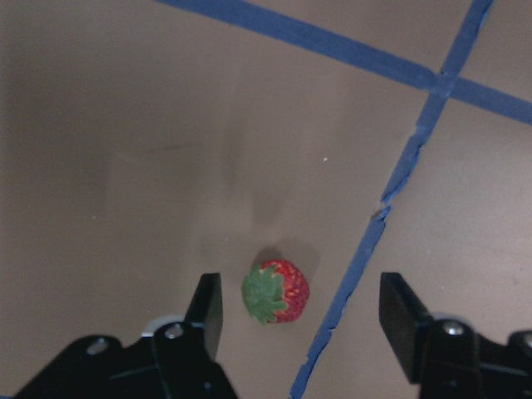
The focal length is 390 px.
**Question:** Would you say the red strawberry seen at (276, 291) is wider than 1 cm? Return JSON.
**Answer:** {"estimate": true}

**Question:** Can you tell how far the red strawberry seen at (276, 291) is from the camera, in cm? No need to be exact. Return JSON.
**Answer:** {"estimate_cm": 19}

